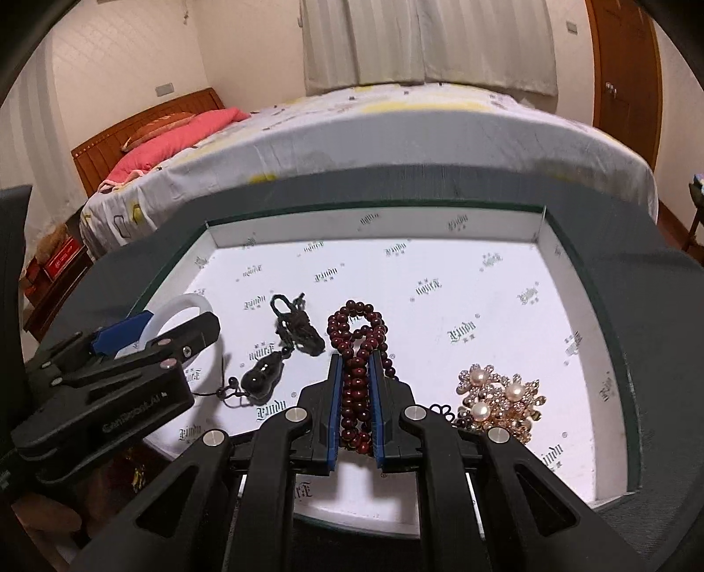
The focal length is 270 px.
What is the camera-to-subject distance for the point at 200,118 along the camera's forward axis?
3.560 ft

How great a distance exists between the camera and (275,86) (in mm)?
1488

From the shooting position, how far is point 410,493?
0.095 metres

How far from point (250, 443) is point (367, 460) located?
0.067 meters

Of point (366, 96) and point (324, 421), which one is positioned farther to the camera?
point (366, 96)

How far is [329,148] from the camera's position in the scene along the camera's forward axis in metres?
0.430

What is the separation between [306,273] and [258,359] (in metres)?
0.080

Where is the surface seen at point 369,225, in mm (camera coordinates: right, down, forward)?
(12, -58, 222)

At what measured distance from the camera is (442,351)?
14.4cm

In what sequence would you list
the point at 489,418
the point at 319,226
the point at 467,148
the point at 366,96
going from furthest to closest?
1. the point at 366,96
2. the point at 467,148
3. the point at 319,226
4. the point at 489,418

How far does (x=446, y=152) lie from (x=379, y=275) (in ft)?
1.027

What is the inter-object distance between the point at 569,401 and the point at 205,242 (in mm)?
334

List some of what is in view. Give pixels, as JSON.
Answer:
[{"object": "dark red bead bracelet", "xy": [354, 348]}, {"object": "black cord pendant", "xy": [264, 374]}]

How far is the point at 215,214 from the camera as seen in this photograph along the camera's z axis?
0.385 meters

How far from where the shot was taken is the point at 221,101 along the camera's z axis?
1.589 m

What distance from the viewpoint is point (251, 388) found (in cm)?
13.5

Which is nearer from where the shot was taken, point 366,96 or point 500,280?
point 500,280

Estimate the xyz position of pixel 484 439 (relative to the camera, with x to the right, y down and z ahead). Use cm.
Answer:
(3.6, 4.0, 6.1)
